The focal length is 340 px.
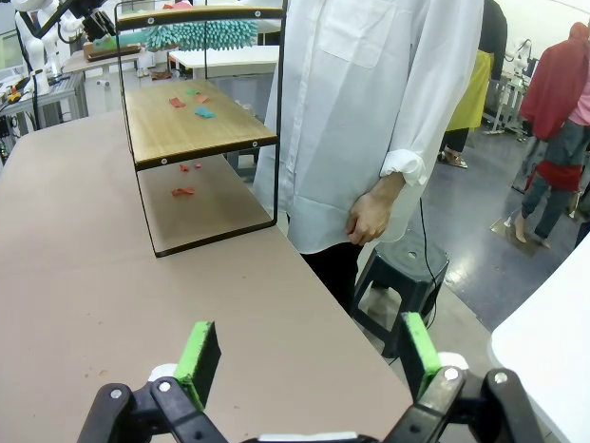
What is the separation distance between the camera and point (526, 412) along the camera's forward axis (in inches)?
2.62

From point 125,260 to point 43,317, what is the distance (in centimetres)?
16.2

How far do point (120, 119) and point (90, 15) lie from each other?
41.2 cm

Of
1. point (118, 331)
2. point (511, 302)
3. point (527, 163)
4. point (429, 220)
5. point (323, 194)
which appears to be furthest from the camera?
point (527, 163)

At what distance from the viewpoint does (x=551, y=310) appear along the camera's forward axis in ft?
1.499

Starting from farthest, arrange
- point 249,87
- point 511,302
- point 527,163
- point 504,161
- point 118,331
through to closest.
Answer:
point 249,87
point 504,161
point 527,163
point 511,302
point 118,331

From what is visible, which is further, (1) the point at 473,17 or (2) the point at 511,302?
(2) the point at 511,302

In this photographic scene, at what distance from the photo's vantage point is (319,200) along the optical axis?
733 mm

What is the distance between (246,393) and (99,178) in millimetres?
581

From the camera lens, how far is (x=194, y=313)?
424 millimetres

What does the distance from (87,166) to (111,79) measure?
1.862 m

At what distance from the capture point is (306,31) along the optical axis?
590mm

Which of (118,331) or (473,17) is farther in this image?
(473,17)

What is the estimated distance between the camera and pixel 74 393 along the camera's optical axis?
304mm

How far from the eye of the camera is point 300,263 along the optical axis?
0.518m

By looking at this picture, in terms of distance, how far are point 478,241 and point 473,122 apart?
0.987m

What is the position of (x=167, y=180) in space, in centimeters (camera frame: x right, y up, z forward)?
(-26.7, 8.8, 68.1)

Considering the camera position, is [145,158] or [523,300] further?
[523,300]

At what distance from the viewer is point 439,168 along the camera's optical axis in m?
2.840

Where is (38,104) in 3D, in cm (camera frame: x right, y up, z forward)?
(-166.2, 77.4, 168.4)

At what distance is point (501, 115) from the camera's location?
13.596 feet

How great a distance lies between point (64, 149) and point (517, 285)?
89.29 inches

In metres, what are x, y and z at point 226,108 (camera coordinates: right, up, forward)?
(-0.122, 0.201, 0.581)
